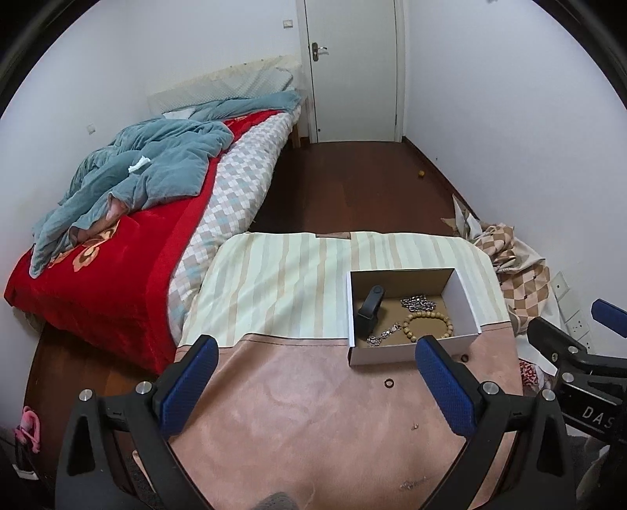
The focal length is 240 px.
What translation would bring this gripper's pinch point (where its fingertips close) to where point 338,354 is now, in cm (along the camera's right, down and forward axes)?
(3.4, 9.3, 20.1)

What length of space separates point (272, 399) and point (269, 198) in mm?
1359

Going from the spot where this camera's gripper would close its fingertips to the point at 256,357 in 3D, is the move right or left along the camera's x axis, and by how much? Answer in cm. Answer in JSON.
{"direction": "left", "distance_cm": 8.5}

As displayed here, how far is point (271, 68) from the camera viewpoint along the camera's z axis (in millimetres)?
1486

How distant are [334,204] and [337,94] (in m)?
1.275

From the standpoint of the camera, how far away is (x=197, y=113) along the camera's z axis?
1581 mm

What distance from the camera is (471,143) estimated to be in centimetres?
101.0

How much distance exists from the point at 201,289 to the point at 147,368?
1.162 ft

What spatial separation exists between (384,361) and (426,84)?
6.479 ft

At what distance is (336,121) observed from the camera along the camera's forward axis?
1997mm

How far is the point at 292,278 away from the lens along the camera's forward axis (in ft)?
1.394

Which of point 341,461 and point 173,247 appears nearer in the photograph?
point 341,461

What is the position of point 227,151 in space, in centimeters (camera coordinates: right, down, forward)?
(-36.0, -47.1, 85.6)

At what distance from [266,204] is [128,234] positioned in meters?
0.997

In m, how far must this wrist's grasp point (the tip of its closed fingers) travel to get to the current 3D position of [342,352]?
0.226

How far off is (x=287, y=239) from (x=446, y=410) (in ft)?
1.526

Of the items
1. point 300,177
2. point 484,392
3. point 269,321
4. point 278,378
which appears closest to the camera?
point 484,392

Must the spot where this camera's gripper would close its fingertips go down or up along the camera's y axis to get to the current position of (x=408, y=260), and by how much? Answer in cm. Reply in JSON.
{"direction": "up", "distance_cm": 4.7}

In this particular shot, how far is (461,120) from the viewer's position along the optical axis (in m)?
1.039

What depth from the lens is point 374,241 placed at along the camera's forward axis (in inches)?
18.69

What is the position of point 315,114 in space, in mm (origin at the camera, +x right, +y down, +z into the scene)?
(1, -1429, 1944)

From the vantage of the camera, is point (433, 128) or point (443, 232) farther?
point (433, 128)

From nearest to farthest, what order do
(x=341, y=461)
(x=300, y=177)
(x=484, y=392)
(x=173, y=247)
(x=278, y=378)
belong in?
(x=484, y=392) → (x=341, y=461) → (x=278, y=378) → (x=173, y=247) → (x=300, y=177)

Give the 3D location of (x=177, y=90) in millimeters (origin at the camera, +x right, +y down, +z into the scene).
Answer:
(-1303, -1663, 1531)

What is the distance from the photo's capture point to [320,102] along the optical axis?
184.4 cm

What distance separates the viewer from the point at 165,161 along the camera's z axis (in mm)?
614

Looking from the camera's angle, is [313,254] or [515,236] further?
[515,236]
